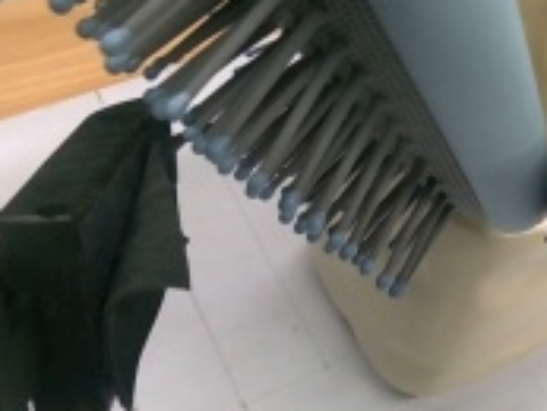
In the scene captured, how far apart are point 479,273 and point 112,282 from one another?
0.087m

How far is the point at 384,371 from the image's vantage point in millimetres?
215

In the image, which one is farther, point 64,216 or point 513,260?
point 513,260

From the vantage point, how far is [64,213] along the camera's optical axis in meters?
0.080

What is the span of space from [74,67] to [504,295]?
0.805 feet

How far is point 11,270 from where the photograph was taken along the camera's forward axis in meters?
0.080

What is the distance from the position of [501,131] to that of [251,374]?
16.7 centimetres

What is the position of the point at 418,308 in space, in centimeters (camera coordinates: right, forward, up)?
(3.7, 17.0, -2.6)

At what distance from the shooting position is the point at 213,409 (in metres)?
0.225

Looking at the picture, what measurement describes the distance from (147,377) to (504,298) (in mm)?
125

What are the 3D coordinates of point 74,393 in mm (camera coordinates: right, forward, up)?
(-24, 86, -23)

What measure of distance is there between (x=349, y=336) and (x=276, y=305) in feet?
0.092

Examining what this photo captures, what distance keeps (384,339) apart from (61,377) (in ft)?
0.429

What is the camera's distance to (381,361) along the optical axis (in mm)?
212

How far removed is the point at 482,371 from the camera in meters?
0.209

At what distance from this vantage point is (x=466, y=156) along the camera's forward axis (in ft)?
0.279

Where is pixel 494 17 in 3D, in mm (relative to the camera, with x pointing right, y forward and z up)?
(23, 69, 19)

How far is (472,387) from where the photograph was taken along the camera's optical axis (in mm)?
227

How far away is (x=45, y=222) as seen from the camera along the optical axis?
7.7cm
